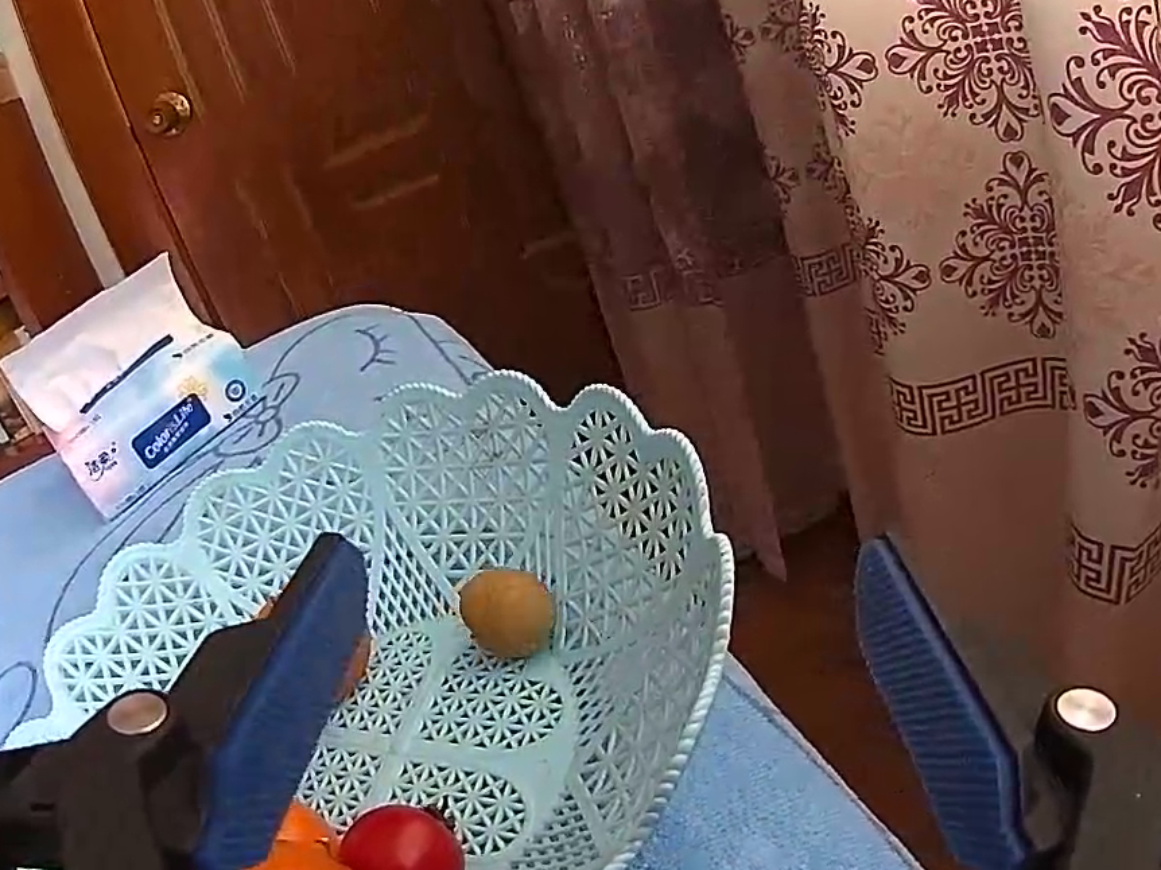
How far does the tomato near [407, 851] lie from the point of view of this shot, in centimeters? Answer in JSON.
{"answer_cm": 15.3}
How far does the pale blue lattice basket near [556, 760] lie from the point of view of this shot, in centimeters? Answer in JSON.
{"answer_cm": 19.6}
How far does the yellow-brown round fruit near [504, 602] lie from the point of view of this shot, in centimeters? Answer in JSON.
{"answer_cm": 22.4}
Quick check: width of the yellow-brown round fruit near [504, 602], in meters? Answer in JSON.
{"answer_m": 0.027}
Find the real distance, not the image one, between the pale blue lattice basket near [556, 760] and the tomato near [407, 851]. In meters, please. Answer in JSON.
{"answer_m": 0.053}
